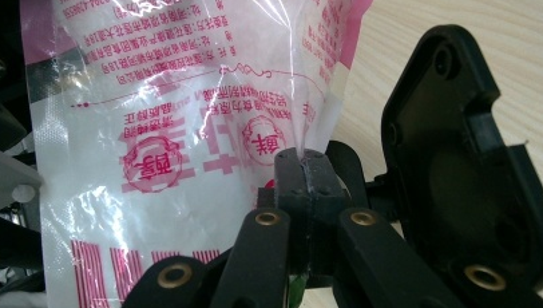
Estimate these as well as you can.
In this picture, how far from the camera is pixel (322,267)? Roughly is fine.
8 cm

I'd like the distance from the camera to pixel (353,222). Roughly is fine.
7 cm

Distance of pixel (417,48) from the lens? Roughly is fine.
9 cm

